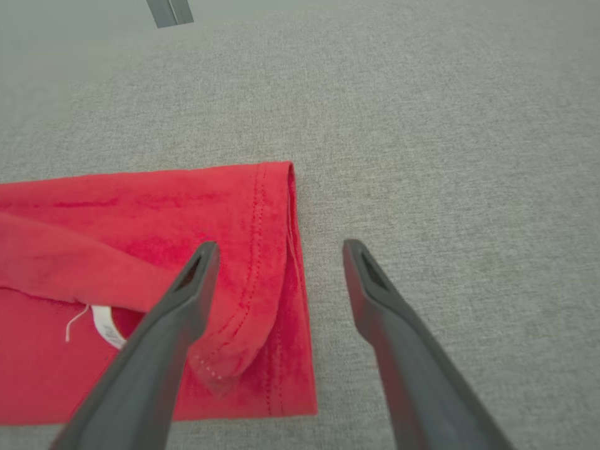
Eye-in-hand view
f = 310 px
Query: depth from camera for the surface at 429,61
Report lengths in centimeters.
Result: About 23.7 centimeters from the camera.
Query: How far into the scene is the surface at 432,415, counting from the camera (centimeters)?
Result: That's 5.8 centimeters.
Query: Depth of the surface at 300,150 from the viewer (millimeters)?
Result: About 189 millimeters.
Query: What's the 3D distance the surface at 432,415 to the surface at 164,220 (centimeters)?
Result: About 14.3 centimeters apart.
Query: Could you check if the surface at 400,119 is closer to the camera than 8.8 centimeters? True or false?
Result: false
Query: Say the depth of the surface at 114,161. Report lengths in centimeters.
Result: Roughly 19.0 centimeters.
